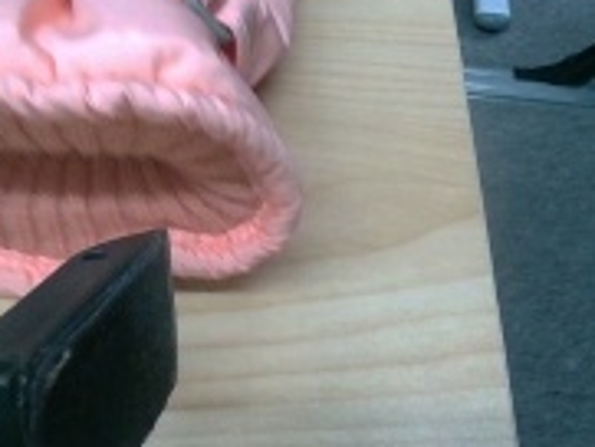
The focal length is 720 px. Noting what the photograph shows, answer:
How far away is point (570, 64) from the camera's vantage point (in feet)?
3.990

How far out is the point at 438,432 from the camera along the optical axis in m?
0.133

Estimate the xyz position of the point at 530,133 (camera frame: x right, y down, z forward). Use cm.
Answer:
(38.9, -15.1, 115.5)

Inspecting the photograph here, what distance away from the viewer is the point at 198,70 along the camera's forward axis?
0.124m

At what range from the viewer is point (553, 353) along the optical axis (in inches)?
33.69

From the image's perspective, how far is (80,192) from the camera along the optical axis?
14.3 cm

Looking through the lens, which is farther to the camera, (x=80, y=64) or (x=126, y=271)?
(x=80, y=64)

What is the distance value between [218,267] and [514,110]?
1137 mm

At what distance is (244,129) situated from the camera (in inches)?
4.86

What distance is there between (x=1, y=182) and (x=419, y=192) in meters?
0.094

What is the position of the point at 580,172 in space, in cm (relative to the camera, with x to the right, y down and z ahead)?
(44.8, -8.1, 109.1)

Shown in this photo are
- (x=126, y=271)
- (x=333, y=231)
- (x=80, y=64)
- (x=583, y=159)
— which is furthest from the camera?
(x=583, y=159)

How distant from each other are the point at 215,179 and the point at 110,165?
2.1 centimetres

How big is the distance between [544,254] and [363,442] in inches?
35.47

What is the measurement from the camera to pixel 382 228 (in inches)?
6.70

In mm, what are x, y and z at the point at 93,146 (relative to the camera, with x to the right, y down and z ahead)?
(-34, -13, 128)

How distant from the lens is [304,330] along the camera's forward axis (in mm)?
149

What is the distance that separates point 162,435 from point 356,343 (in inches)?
1.64

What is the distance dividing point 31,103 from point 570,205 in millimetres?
1026

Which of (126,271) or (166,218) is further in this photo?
(166,218)

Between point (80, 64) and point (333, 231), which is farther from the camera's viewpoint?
point (333, 231)

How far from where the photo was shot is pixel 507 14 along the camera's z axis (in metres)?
1.354

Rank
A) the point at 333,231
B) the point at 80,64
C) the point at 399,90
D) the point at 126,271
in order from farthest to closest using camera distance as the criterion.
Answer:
the point at 399,90, the point at 333,231, the point at 80,64, the point at 126,271
